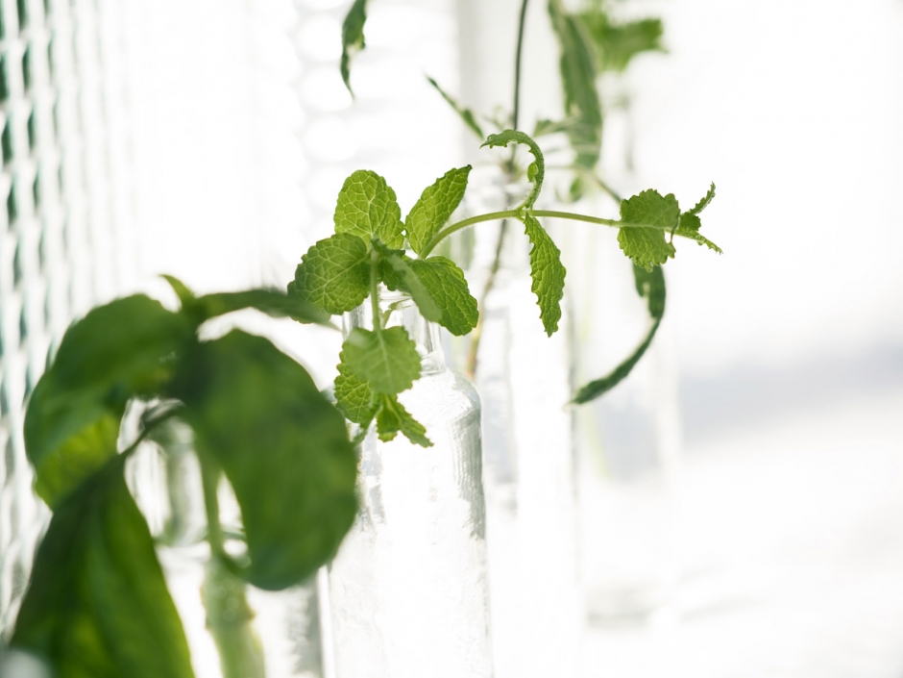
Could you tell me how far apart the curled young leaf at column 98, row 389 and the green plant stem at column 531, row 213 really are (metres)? 0.143
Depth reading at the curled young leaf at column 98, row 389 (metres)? 0.389
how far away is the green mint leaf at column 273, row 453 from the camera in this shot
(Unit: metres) 0.363
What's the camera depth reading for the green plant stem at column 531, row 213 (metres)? 0.434
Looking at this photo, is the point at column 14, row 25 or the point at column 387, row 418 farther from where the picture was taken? point at column 14, row 25
